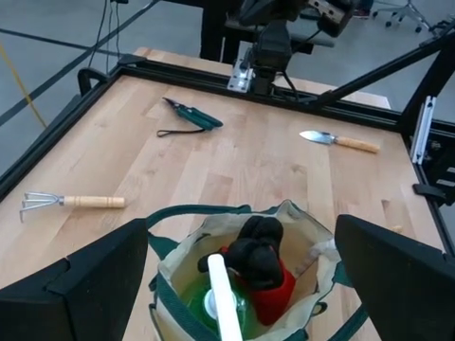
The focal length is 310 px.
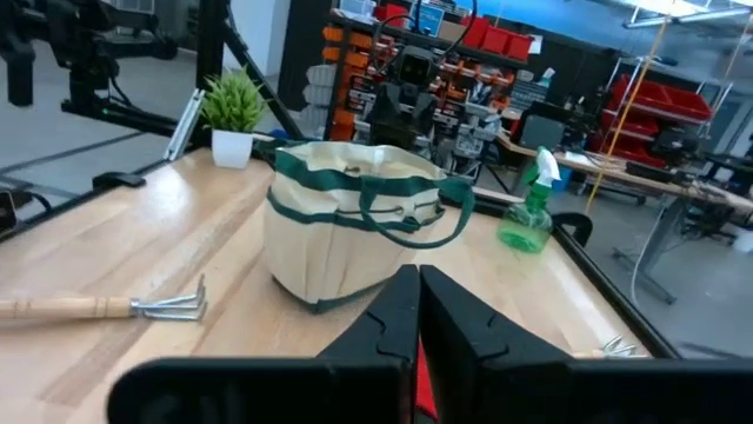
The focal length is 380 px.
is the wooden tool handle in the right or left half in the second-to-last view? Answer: left
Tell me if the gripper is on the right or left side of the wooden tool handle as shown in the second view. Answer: right
